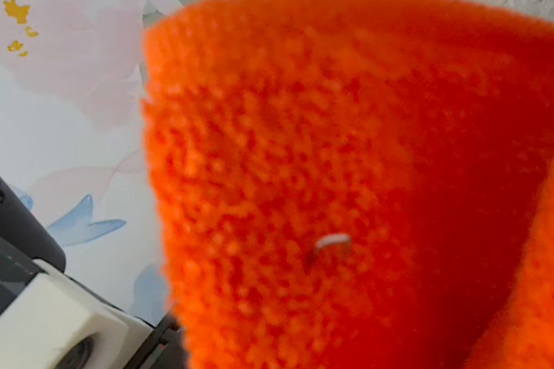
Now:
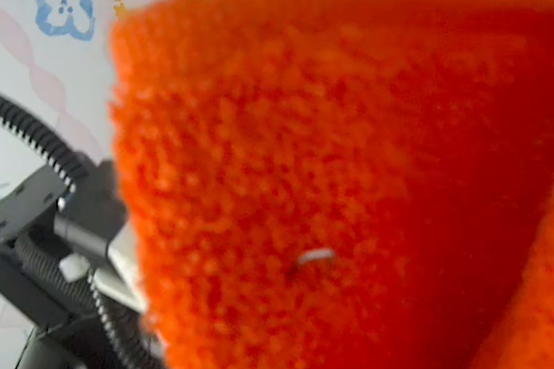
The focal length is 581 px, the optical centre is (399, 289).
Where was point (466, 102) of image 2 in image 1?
moved
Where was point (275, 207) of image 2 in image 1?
moved
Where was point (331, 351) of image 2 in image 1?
moved
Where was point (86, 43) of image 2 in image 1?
out of view
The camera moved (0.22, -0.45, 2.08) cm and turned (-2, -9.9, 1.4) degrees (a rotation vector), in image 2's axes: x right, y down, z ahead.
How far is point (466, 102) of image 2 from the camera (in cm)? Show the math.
Match in image 1: it moved, so can't triangulate
Estimated depth ≈ 7.1 cm
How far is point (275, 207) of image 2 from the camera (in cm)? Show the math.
Match in image 1: it moved, so can't triangulate
Estimated depth ≈ 6.3 cm
